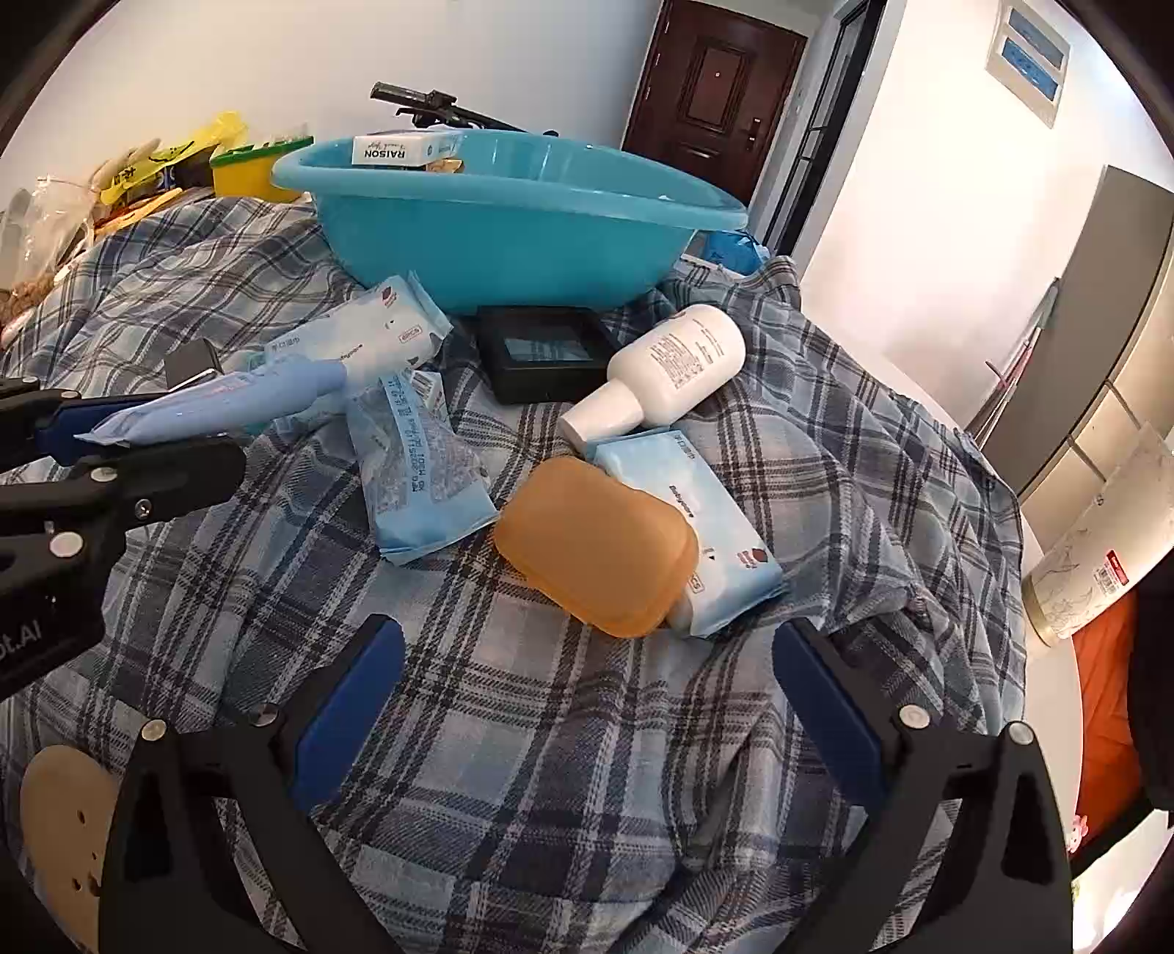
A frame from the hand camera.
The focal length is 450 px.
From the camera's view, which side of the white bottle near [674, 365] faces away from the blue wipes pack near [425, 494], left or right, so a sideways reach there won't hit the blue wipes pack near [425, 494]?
right

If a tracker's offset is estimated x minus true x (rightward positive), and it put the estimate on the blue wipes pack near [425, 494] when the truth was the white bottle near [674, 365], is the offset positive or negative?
negative

